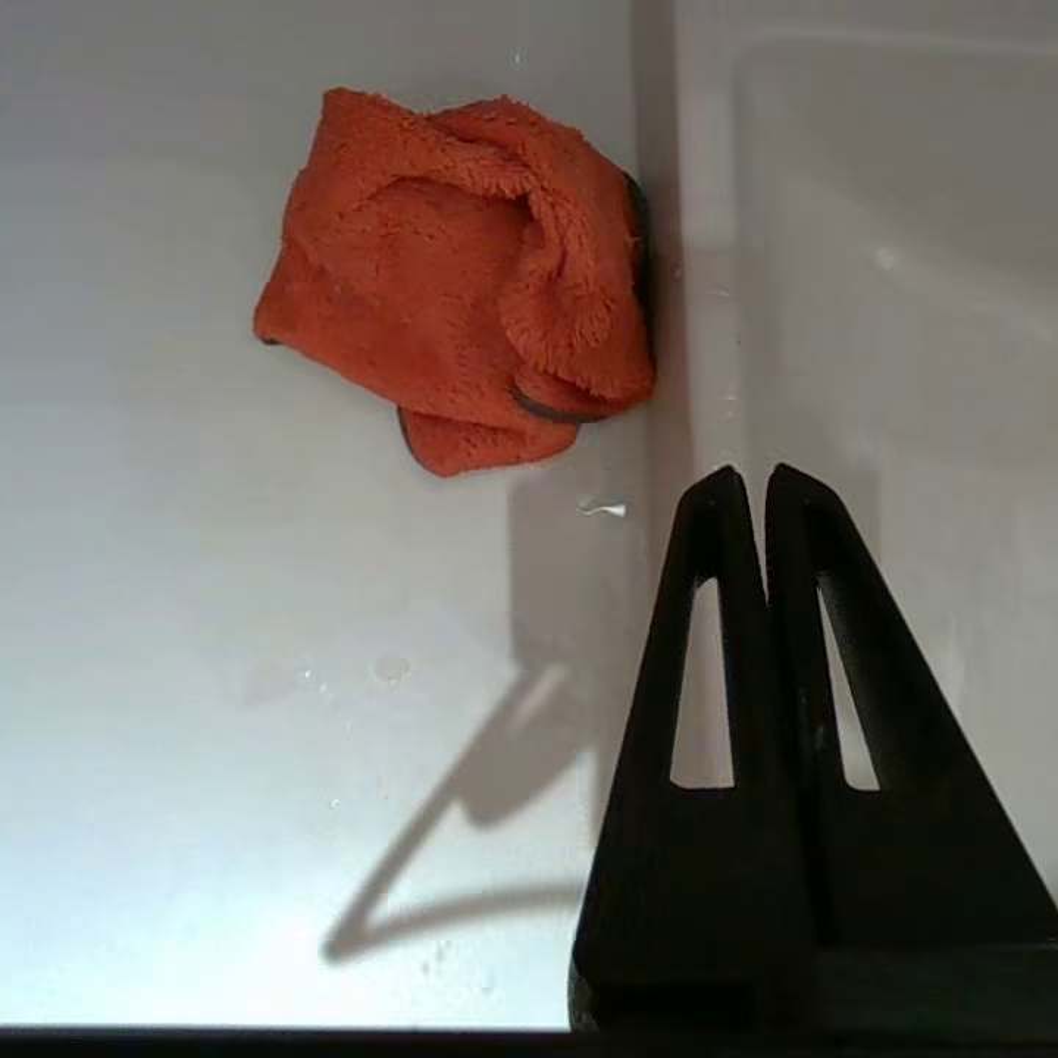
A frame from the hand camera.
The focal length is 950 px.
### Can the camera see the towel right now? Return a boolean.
True

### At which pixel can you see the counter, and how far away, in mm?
(171, 663), 286 mm

